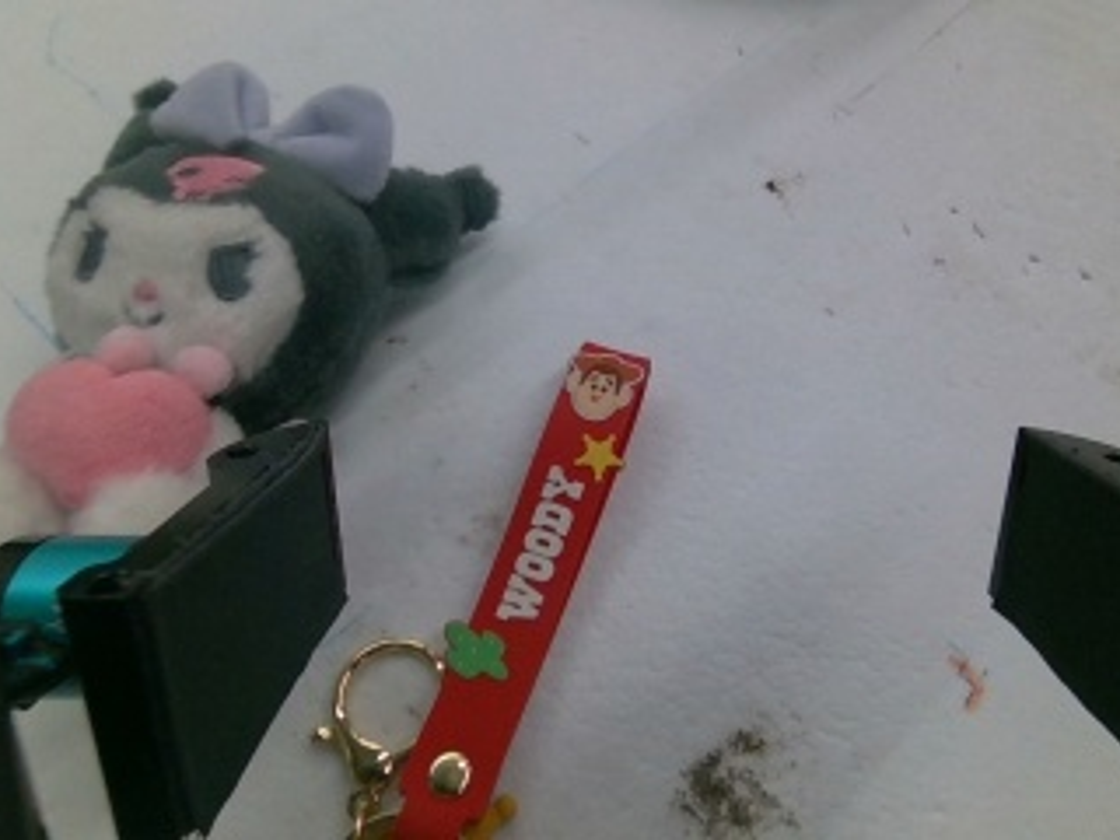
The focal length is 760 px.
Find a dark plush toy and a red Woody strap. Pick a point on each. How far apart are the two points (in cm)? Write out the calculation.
Dark plush toy: pixel (250, 229), depth ~ 14.1 cm
Red Woody strap: pixel (502, 642), depth ~ 15.0 cm
Offset across the image ~ 9.2 cm
Depth offset = 15.0 - 14.1 = 0.9 cm
Distance = sqrt(offset across the image**2 + depth offset**2) = sqrt(9.2**2 + 0.9**2) = 9.2 cm
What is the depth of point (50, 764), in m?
0.137
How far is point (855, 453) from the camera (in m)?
0.181
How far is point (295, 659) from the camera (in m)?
0.090
